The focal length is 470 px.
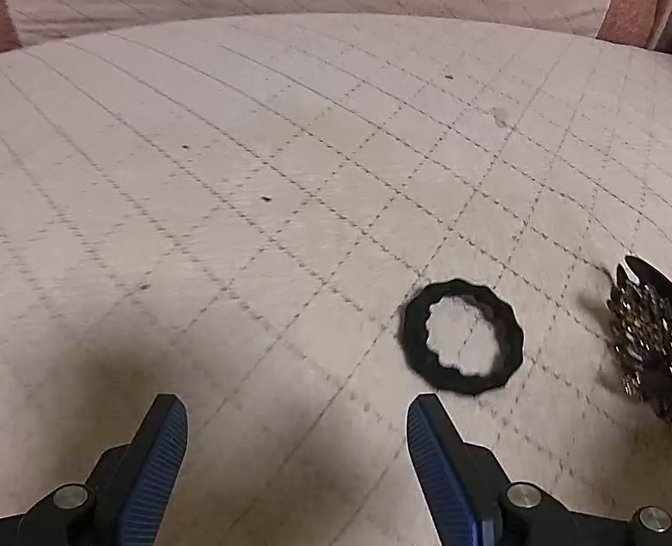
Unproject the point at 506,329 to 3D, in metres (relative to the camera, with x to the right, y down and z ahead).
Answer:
(0.079, 0.026, 0.206)

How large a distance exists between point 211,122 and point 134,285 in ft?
0.384

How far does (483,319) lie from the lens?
20.9 cm

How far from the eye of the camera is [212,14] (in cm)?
37.1

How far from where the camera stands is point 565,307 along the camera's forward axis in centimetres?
21.6

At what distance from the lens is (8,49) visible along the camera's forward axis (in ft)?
1.140

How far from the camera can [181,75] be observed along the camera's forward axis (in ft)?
0.968

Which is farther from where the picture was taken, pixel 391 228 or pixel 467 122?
pixel 467 122

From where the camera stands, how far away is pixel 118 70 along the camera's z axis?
29.9 cm

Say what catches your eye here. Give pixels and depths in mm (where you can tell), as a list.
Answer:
- pink quilted seat (225, 199): 234 mm
- black wavy ring (463, 342)
- dark butterfly hair comb (665, 360): 168 mm

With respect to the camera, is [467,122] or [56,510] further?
[467,122]

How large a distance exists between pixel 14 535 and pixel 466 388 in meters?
0.172

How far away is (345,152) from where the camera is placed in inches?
10.19

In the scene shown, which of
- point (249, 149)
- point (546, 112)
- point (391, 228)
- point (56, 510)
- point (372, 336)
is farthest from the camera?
point (546, 112)

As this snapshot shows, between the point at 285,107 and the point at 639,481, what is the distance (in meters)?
0.285

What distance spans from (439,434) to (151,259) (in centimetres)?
16.6

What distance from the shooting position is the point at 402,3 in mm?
385

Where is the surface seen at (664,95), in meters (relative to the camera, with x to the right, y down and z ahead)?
(0.329, -0.175, 0.357)
